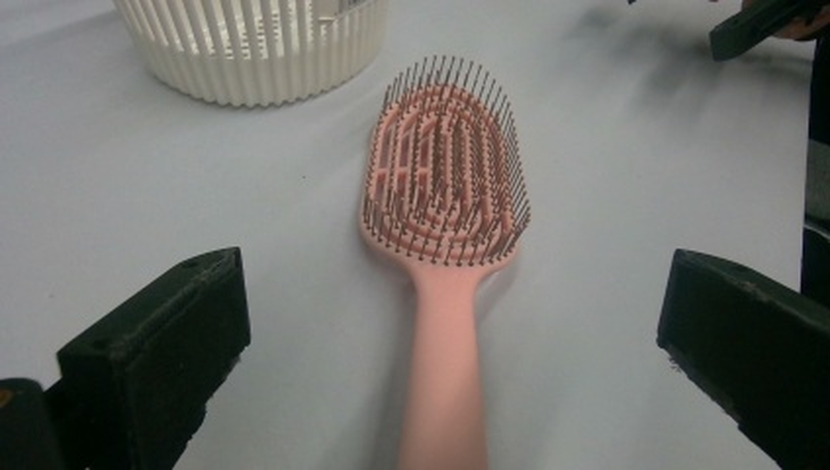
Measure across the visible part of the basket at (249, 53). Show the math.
Physical size ~ 12.9 cm
Opposite edges: (139, 52), (376, 52)
Size in the image = 376 - 139 = 237 px
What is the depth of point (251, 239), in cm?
18.4
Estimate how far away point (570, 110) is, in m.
0.274
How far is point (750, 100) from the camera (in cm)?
31.3
